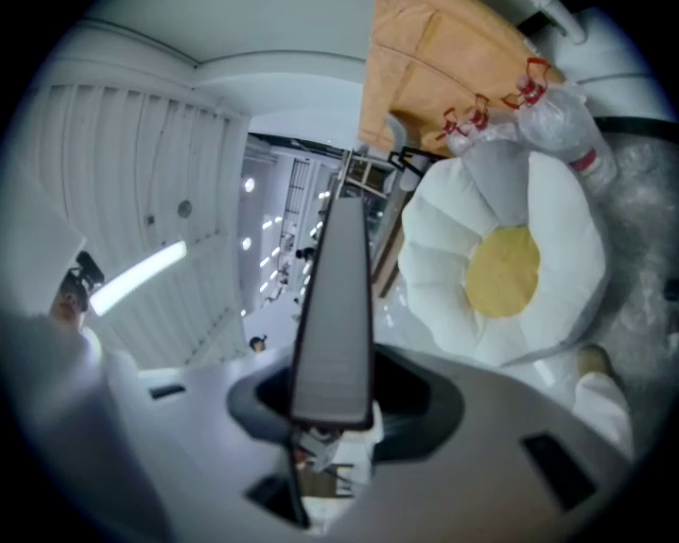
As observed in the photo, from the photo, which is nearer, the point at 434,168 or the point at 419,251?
the point at 434,168

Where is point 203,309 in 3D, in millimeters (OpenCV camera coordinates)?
(-2445, 734, 2233)

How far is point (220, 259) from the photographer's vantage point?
2439mm

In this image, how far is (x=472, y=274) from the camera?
0.563 metres

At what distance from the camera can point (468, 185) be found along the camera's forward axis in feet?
1.506

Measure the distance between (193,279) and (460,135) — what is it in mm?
3225

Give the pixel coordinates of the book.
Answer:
(334,318)

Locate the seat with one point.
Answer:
[552, 211]

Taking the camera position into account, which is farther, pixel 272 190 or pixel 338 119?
pixel 272 190

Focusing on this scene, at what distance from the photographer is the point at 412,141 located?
0.815 metres

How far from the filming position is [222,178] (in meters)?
1.870

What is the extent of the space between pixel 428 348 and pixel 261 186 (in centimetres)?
744.6

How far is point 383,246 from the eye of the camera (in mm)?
2075

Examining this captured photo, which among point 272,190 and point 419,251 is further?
point 272,190

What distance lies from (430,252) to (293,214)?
7167 mm

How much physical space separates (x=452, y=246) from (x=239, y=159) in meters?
2.740

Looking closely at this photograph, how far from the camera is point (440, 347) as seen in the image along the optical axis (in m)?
0.559

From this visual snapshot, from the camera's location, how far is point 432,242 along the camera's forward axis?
672 mm

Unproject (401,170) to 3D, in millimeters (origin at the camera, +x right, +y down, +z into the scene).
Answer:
(522, -873, 1274)
